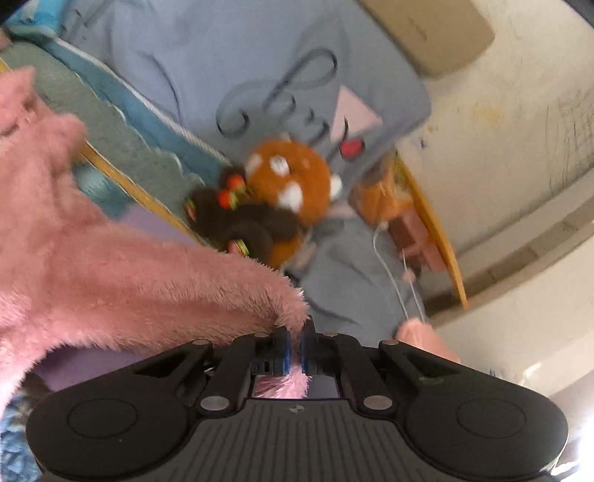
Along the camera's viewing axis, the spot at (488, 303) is 564 mm out.
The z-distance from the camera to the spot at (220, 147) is 477 mm.
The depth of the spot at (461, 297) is 537 mm.
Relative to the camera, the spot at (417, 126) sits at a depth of 496 mm.
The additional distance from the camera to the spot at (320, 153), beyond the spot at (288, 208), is 109 mm.
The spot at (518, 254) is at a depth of 582 mm.
